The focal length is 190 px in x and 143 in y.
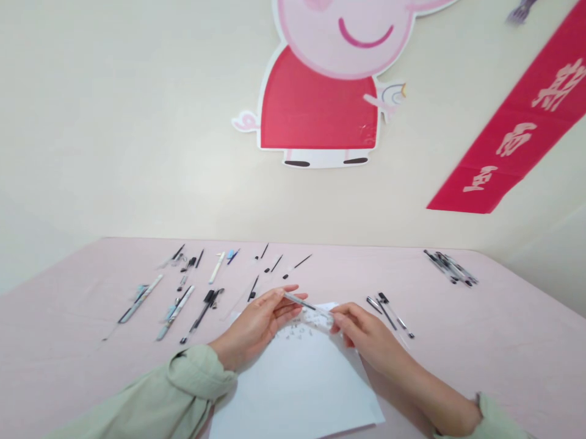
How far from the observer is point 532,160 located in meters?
0.435

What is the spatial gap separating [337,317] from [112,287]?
0.443 metres

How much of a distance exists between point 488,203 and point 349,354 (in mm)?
638

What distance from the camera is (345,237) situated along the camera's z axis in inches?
23.28

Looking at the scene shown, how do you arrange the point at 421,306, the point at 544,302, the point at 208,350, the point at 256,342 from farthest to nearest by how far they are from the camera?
the point at 544,302 → the point at 421,306 → the point at 256,342 → the point at 208,350

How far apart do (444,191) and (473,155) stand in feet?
0.391

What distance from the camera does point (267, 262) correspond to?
0.502m

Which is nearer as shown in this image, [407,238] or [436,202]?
[436,202]

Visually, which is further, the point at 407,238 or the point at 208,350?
the point at 407,238

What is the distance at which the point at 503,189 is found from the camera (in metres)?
0.489

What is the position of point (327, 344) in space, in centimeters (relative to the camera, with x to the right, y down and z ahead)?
(6.0, 28.2, 31.6)

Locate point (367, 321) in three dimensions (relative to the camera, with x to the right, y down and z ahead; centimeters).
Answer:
(11.5, 20.9, 28.3)

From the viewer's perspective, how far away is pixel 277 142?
1.285ft

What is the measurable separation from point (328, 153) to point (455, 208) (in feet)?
1.449

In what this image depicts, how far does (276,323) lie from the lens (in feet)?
1.089

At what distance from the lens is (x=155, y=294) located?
0.394 meters

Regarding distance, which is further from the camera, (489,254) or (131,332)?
(489,254)

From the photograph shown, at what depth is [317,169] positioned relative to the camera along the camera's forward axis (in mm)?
445

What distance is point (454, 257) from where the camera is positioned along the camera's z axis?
58.4cm

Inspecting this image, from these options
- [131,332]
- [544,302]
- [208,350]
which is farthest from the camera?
[544,302]

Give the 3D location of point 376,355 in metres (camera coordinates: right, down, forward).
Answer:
(0.113, 0.244, 0.245)

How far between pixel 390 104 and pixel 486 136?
0.254 metres

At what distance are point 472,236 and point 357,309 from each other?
591mm
